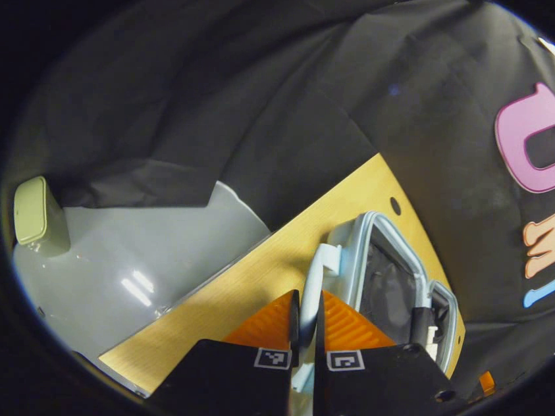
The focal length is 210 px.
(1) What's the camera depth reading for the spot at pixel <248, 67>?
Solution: 40.5cm
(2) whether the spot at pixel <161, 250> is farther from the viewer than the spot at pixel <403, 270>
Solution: Yes
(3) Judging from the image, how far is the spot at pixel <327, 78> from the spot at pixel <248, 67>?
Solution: 22.1cm
